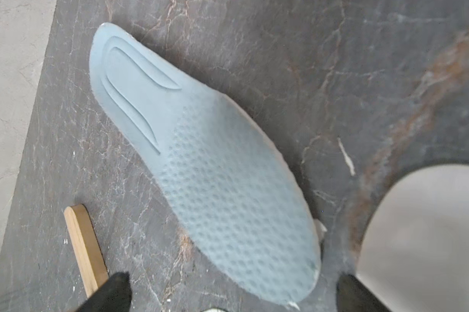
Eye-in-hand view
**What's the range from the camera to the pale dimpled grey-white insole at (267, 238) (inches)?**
about 5 in

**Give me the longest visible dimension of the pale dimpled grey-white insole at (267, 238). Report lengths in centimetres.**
about 21 cm

